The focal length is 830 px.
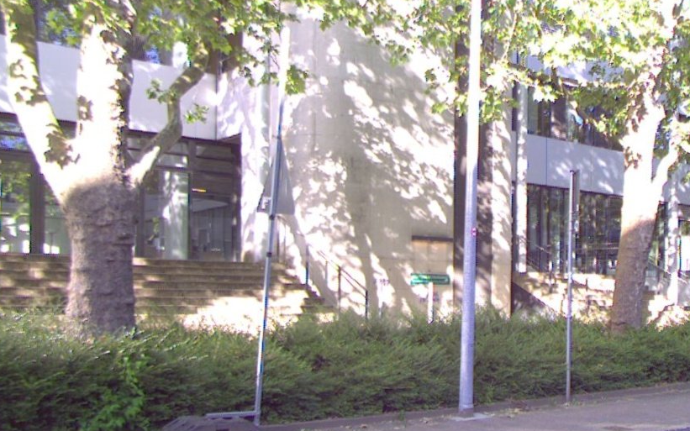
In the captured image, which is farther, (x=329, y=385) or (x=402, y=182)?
(x=402, y=182)

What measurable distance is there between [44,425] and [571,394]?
6966 millimetres

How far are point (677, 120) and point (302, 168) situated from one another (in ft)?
28.2

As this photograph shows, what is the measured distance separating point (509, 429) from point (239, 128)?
46.2 ft

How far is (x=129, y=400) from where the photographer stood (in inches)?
323

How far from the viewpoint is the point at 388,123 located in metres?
20.1

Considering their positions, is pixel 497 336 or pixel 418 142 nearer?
pixel 497 336

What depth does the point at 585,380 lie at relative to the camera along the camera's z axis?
38.9ft

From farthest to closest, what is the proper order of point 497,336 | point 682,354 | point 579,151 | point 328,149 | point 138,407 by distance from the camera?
point 579,151
point 328,149
point 682,354
point 497,336
point 138,407

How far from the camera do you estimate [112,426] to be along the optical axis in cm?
808

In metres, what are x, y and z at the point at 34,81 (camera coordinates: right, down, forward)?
(-3.25, -1.34, 9.50)

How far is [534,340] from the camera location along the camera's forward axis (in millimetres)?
12220

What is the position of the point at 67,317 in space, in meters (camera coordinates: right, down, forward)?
(-2.65, 0.96, 8.40)

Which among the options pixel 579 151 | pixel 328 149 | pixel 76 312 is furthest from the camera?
pixel 579 151

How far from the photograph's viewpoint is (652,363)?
12792 mm

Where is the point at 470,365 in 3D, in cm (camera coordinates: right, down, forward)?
(158, 182, 1028)

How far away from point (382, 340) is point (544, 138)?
66.9ft

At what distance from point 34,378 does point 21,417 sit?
34 centimetres

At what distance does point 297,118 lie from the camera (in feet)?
64.8

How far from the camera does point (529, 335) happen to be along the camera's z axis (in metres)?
12.4

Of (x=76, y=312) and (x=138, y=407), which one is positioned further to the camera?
(x=76, y=312)

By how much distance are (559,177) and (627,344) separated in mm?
17977

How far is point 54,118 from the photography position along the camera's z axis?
30.7ft
